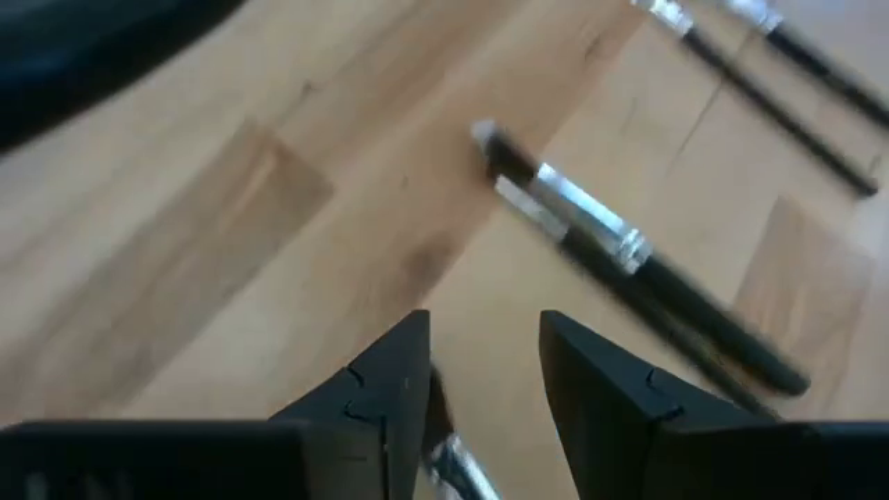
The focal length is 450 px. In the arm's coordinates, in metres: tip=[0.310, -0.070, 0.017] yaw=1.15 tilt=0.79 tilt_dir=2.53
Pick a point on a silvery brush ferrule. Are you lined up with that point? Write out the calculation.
Silvery brush ferrule: pixel (459, 465)
Where the gripper would land, going straight down: (461, 358)
Error right in the picture ≈ -0.001 m
Error up in the picture ≈ -0.030 m
Picture right, in the arm's axes = (cos(yaw), sin(yaw)) = (cos(1.15), sin(1.15)) = (0.408, 0.913)
Picture up, in the arm's axes = (-sin(yaw), cos(yaw)) = (-0.913, 0.408)
Move = error right × picture right + error up × picture up = -0.001 × (0.408, 0.913) + (-0.030) × (-0.913, 0.408) = (0.027, -0.013) m
New position = tip + move = (0.310, -0.070) + (0.027, -0.013) = (0.337, -0.083) m
Distance to move = √(0.027² + (-0.013)²) = 0.030 m
Lined up (within 0.02 m)? 0.030 ≥ 0.02, so no
